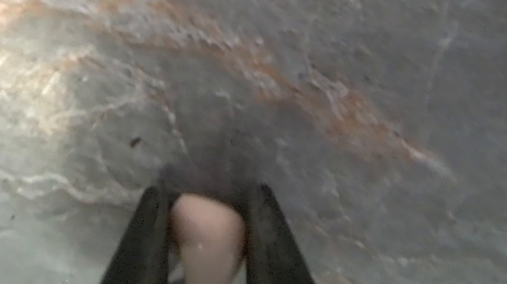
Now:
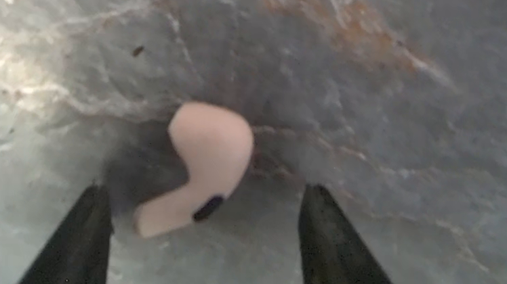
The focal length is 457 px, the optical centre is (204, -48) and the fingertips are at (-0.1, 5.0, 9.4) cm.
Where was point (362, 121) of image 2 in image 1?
[359, 210]
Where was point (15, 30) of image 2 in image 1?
[15, 122]
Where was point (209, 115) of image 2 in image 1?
[205, 204]
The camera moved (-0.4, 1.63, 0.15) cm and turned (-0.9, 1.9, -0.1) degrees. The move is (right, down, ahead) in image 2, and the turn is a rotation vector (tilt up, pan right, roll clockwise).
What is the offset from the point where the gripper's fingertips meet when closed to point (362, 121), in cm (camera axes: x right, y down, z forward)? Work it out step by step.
Same point in image 1: (359, 210)
Lens distortion: small
Without the rotation = (359, 210) rotated by (0.9, -1.9, 0.1) degrees = (341, 198)
Shift in y = 198 - 121 = 77 px
Pixels from centre = 198 - (-48) = 246 px
Depth = (focal length * move down - pixels from centre * move ahead) / shift = (457 * 1.63 - 246 * 0.15) / 77 = (744.91 - 36.9) / 77 = 708.01 / 77 = 9.2 cm
Right of the camera ≈ 3.2 cm
Down from the camera ≈ 3.2 cm
From the fingertips = (right, down, depth) - fingertips = (3.2, 3.2, 9.2) - (-0.1, 5.0, 9.4) = (3.3, -1.8, -0.2) cm
Is that point where the fingertips would close? maybe
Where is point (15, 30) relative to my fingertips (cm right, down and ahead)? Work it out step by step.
Same point in image 1: (15, 122)
Lens distortion: small
Without the rotation = (15, 122) rotated by (0.9, -1.9, 0.1) degrees = (-2, 116)
Shift in y = 116 - 30 = 86 px
Pixels from centre = 116 - (-48) = 164 px
Depth = (focal length * move down - pixels from centre * move ahead) / shift = (457 * 1.63 - 164 * 0.15) / 86 = (744.91 - 24.6) / 86 = 720.31 / 86 = 8.4 cm
Right of the camera = (x - centre x) * depth / focal length = (15 - 204) * 8.4 / 457 = -3.5 cm
Down from the camera = (y - centre y) * depth / focal length = (30 - (-48)) * 8.4 / 457 = 1.4 cm
From the fingertips = (right, down, depth) - fingertips = (-3.5, 1.4, 8.4) - (-0.1, 5.0, 9.4) = (-3.4, -3.6, -1.0) cm
Is that point where the fingertips would close? no
